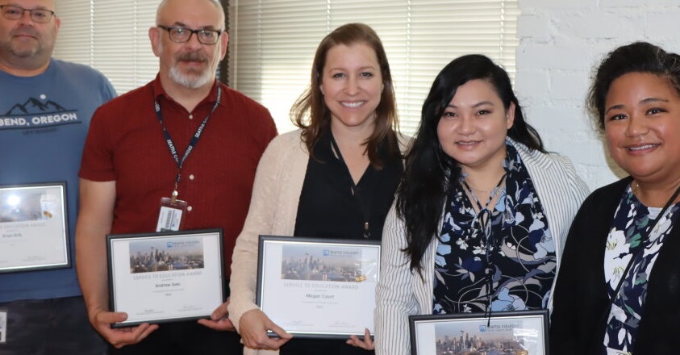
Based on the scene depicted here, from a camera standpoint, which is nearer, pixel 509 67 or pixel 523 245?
pixel 523 245

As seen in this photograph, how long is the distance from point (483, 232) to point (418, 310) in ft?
1.00

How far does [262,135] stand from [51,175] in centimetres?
84

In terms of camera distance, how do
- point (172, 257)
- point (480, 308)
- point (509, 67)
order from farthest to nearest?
point (509, 67), point (172, 257), point (480, 308)

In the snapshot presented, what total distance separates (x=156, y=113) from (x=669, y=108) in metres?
1.69

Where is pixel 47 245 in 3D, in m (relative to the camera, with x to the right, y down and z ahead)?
(-1.10, 0.26, 2.74)

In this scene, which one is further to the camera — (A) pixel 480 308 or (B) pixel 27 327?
(B) pixel 27 327

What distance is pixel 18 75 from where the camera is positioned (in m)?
2.88

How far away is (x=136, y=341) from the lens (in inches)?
97.2

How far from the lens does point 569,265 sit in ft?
6.40

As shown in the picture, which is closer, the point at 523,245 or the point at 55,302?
the point at 523,245

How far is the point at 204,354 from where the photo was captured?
2.53 m

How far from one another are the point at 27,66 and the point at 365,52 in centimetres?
142

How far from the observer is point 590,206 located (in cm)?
196

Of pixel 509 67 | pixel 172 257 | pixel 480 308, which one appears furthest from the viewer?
pixel 509 67

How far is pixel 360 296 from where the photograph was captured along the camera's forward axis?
225 cm

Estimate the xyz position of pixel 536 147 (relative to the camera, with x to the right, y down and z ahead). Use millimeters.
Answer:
(587, -90, 2195)

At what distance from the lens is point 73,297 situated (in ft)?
9.38

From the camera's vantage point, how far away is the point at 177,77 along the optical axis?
2.60 m

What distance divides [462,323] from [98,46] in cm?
373

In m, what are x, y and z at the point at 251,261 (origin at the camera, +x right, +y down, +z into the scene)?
(-0.29, 0.27, 2.41)

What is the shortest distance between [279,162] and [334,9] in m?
1.55

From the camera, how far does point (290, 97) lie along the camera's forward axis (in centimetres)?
398
